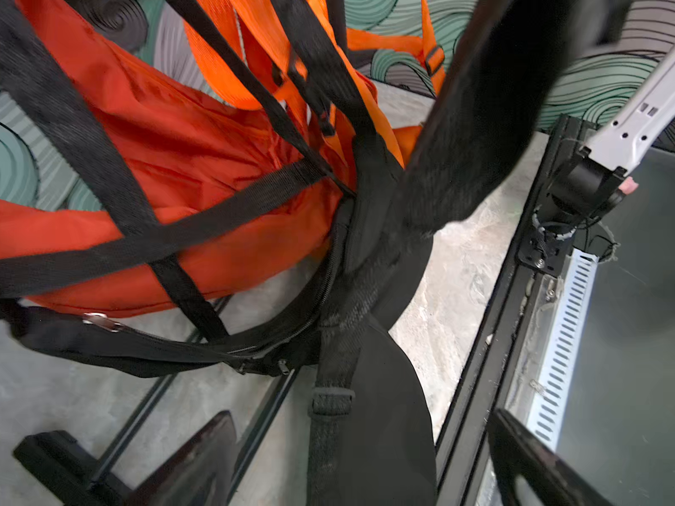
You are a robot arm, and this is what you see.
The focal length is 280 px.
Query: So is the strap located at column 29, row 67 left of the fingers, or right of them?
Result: Left for the strap located at column 29, row 67.
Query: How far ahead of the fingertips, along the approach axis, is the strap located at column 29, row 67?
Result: Estimated 0.098 m.
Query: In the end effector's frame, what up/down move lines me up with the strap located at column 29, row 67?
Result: Move the gripper 0.103 m up.
